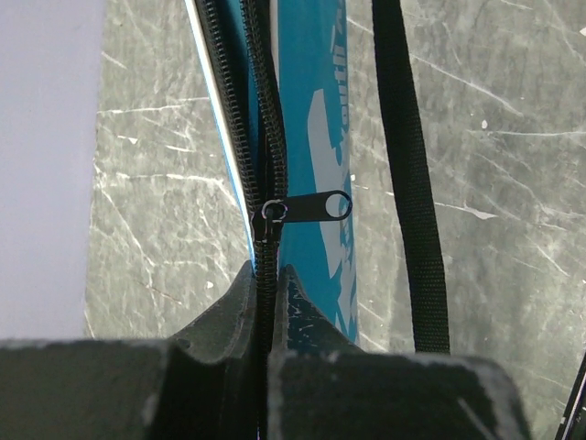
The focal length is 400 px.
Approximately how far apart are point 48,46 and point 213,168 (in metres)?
0.30

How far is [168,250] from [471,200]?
0.42 m

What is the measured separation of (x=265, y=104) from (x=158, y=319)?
57.7 centimetres

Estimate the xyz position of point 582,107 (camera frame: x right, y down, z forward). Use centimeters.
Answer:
(25.6, -9.9, 34.7)

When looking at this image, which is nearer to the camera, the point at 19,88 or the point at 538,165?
the point at 538,165

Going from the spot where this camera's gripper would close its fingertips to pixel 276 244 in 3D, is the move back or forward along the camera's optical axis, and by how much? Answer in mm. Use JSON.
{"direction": "back", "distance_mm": 33}

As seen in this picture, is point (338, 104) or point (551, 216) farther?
point (551, 216)

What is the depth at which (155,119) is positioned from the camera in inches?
22.87

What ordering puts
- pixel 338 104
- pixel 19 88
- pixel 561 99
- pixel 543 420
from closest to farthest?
1. pixel 338 104
2. pixel 561 99
3. pixel 543 420
4. pixel 19 88

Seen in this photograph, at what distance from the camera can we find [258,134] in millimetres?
113

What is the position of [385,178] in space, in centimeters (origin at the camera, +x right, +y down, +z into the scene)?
(10.1, -4.5, 43.3)

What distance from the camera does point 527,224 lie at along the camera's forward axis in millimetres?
375

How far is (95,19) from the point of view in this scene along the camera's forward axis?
60.6 cm

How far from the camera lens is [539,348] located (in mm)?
380

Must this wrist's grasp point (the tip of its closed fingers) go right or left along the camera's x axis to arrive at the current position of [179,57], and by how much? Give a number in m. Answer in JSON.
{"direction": "left", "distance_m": 0.150}

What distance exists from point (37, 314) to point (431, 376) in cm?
75.8

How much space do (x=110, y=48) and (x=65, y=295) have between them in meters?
0.42

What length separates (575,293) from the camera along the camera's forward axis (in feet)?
1.19

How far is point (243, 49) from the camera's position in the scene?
0.367ft

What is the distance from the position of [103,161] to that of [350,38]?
0.44 m

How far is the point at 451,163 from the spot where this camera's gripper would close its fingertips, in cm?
31.2

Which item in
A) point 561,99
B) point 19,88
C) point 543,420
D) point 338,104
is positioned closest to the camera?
point 338,104

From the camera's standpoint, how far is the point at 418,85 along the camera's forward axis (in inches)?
16.07

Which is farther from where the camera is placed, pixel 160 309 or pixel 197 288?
pixel 160 309

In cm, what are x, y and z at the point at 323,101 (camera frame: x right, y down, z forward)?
(1.3, -5.2, 17.2)

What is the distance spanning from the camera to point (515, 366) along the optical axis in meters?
0.39

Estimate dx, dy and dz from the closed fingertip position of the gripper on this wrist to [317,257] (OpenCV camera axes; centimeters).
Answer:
(1.8, -0.2, 2.4)
